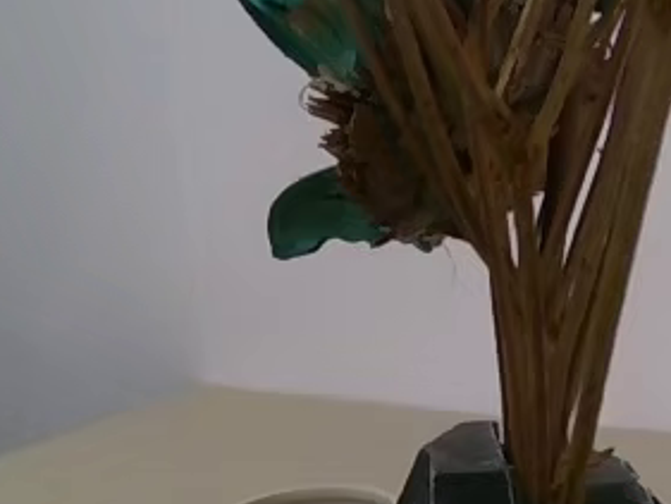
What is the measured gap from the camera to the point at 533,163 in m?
0.08

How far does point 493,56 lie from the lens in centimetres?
8.5

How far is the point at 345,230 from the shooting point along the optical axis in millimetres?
119

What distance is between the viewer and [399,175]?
3.81 inches

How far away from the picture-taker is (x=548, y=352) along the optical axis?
7.3cm

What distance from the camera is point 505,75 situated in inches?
3.19

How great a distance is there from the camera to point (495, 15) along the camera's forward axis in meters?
0.09

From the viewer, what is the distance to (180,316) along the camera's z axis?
93.5 cm
